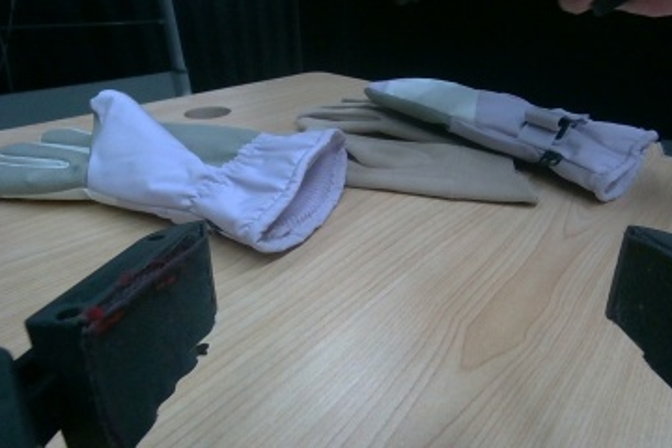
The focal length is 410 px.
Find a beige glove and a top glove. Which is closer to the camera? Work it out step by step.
Beige glove: pixel (420, 163), depth: about 34.2 cm
Top glove: pixel (592, 152), depth: about 28.9 cm
Compare the depths: 28.9 < 34.2
Answer: top glove
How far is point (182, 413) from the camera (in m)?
0.142
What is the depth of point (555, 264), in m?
0.224
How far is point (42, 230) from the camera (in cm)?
23.9
